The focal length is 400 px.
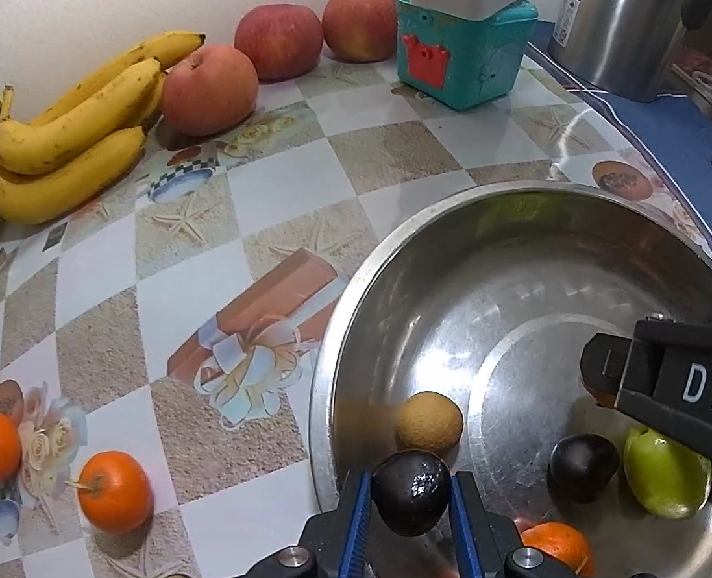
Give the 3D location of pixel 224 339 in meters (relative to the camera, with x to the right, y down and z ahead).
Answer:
(-0.063, 0.022, 0.183)

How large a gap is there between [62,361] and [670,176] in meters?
0.438

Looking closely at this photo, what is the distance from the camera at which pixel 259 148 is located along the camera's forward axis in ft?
0.828

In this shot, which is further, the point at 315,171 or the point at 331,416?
the point at 315,171

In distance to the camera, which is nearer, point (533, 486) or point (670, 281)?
point (533, 486)

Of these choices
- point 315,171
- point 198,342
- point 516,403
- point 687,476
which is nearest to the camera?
point 687,476

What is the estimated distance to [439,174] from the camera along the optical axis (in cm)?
22.7

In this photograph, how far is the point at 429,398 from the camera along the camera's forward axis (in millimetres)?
143

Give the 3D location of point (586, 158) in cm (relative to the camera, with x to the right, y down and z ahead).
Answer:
(15.5, -10.1, 23.7)

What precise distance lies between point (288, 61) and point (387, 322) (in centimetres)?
24.8

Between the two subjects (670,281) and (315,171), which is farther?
(315,171)

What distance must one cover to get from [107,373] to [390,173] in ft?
0.631

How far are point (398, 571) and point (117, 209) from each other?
0.896 feet

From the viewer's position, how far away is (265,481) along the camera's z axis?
149 millimetres

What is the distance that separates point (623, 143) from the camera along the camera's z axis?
0.247m

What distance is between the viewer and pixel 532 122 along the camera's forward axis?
0.846 ft

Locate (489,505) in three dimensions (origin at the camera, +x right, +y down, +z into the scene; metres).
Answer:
(0.053, 0.086, 0.136)

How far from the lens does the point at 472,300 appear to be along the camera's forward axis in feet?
0.594

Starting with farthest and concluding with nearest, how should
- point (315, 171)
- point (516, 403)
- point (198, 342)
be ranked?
1. point (315, 171)
2. point (198, 342)
3. point (516, 403)

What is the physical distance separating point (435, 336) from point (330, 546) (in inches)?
4.42

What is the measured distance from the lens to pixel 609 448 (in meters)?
0.122

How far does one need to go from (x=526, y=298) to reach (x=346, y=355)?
0.318 ft

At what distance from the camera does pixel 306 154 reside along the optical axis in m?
0.244
